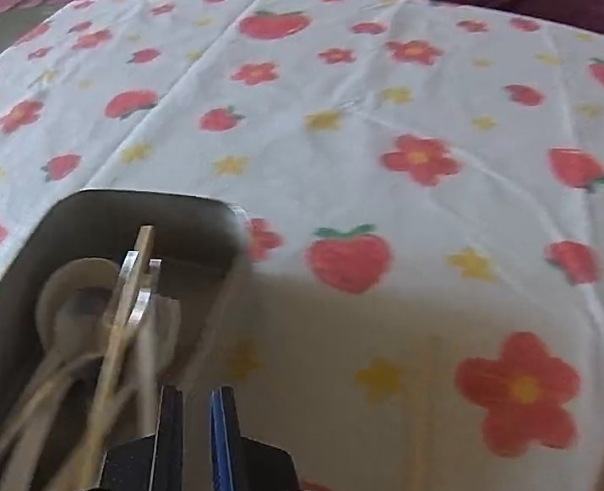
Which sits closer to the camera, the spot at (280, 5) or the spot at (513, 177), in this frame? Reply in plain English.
The nearer to the camera, of the spot at (280, 5) and the spot at (513, 177), is the spot at (513, 177).
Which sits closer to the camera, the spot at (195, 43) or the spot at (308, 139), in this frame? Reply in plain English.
The nearer to the camera, of the spot at (195, 43) and the spot at (308, 139), is the spot at (308, 139).
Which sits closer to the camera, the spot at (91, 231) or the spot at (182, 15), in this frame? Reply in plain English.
The nearer to the camera, of the spot at (91, 231) and the spot at (182, 15), is the spot at (91, 231).
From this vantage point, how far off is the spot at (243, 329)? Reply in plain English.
From the lens, the spot at (243, 329) is about 267 millimeters away.
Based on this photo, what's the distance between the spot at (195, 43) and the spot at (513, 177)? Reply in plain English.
The segment joining the spot at (195, 43) and the spot at (513, 177) has a length of 356 millimeters.
